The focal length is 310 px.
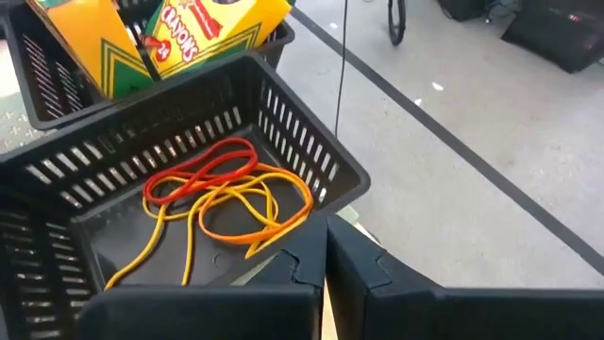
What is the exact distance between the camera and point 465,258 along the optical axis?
1166mm

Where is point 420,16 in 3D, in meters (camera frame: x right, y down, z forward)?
(0.766, -0.980, 1.916)

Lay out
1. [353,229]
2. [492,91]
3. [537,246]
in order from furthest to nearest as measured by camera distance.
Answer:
[492,91] → [537,246] → [353,229]

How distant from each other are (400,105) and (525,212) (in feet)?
2.369

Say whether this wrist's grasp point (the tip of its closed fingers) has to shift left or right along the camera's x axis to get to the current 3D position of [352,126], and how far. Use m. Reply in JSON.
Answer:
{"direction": "right", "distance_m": 0.242}

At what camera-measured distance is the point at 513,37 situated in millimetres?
1836

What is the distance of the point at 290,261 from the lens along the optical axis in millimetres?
68

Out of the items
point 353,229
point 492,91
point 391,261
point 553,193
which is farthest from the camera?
point 492,91

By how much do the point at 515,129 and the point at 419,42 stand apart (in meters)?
0.728

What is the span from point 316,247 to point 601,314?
0.052 m

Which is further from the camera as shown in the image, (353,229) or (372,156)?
(372,156)

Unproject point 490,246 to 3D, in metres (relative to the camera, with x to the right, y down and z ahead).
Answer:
(0.755, 0.293, 1.198)

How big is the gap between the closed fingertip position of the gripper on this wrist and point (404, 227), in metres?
1.200

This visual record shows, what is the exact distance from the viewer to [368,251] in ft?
0.243

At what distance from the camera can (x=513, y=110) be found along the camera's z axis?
1570mm

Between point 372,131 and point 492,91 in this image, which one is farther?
point 492,91

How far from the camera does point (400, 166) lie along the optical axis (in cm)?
135.8

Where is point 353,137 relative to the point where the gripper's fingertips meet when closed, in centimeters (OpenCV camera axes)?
(24.1, -17.8, 131.4)

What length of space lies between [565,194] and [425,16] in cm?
128.5

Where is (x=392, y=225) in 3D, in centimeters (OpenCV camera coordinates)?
(37.0, 21.3, 121.8)

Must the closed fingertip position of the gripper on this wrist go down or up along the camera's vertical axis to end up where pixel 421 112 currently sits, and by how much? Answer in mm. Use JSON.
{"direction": "up", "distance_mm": 313}

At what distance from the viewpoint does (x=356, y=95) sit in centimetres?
155.4

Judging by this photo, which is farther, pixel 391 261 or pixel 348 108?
pixel 348 108

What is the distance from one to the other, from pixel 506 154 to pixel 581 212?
36.9cm

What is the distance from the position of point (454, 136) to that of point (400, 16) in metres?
0.760

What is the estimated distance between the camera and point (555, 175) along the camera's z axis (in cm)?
138.0

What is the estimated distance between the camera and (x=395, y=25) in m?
1.808
